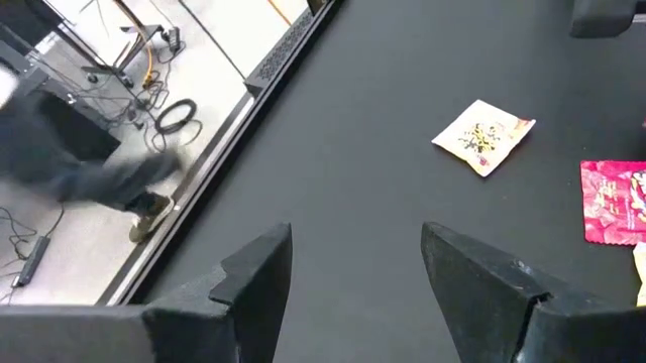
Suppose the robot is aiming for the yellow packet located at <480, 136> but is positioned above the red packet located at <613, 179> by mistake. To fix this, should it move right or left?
Left.
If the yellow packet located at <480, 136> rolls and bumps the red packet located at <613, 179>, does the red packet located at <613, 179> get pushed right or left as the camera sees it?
Right.
